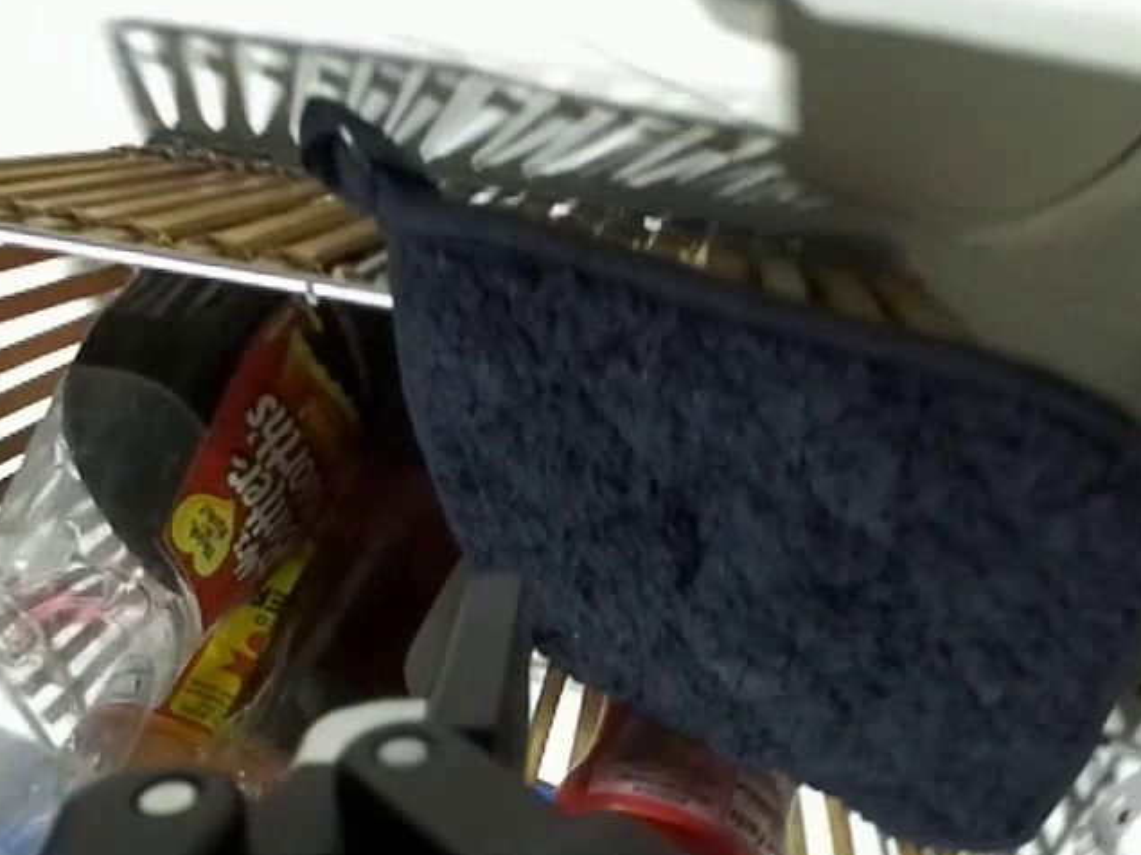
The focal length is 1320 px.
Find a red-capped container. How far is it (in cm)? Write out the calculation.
Position in the image: (689, 800)
Edges: (587, 751), (784, 848)
Apparent size = sqrt((784 - 587)^2 + (848 - 751)^2) = 220 px
Actual size: about 6.2 cm
Distance from the camera = focal length * actual size / apparent size = 1320 * 6.2 / 220 = 37.2 cm
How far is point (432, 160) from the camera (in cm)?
37.6
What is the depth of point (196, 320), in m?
0.346
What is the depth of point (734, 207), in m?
0.354
